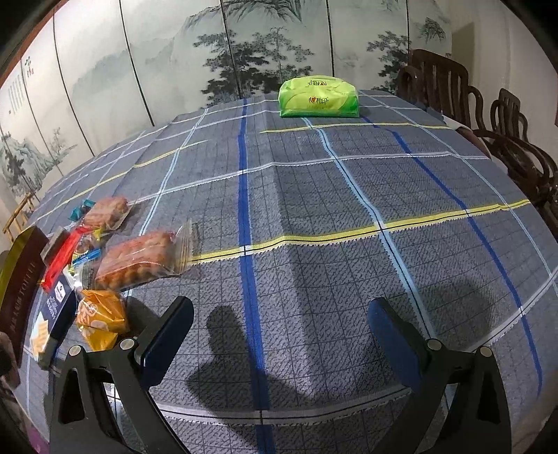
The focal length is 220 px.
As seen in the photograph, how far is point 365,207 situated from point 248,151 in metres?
0.17

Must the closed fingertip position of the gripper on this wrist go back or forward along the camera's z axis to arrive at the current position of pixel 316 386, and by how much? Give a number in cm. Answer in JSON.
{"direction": "back", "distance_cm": 3.9}

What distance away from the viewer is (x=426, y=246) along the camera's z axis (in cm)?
13.7

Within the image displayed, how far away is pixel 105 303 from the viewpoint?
0.10m

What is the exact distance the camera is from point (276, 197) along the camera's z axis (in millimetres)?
191

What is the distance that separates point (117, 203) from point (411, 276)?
29.8 cm

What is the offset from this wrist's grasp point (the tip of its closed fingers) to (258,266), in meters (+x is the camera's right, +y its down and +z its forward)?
(-0.015, -0.016, 0.016)

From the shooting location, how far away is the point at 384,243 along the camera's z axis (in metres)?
0.14

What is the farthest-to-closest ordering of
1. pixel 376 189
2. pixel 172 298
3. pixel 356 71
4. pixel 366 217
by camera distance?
1. pixel 356 71
2. pixel 376 189
3. pixel 366 217
4. pixel 172 298

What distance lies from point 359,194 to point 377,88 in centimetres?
123.0

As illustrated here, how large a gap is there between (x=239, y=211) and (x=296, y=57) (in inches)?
41.24

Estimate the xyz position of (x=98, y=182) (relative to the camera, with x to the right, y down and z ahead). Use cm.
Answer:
(-37.1, -11.1, 31.2)

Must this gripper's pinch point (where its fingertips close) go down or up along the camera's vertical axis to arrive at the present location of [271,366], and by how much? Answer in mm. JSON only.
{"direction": "down", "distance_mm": 34}

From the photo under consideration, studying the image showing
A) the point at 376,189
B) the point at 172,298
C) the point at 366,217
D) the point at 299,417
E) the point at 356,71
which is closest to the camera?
the point at 299,417

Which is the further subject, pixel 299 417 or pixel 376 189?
pixel 376 189

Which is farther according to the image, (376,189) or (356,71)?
(356,71)

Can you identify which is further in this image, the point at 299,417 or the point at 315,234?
the point at 315,234

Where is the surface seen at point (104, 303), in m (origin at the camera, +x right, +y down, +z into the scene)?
(-0.110, 0.042, 0.097)

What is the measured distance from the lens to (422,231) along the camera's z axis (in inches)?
5.75

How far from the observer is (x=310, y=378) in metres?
0.09

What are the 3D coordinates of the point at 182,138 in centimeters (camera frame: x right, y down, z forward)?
(-18.3, -18.5, 34.6)

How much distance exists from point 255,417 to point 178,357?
2.34 inches

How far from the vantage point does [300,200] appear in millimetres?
185

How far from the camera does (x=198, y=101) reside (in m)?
0.87

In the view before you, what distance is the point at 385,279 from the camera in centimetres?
12.6

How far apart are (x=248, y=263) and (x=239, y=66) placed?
1041 millimetres

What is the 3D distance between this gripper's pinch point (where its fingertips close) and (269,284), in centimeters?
1.2
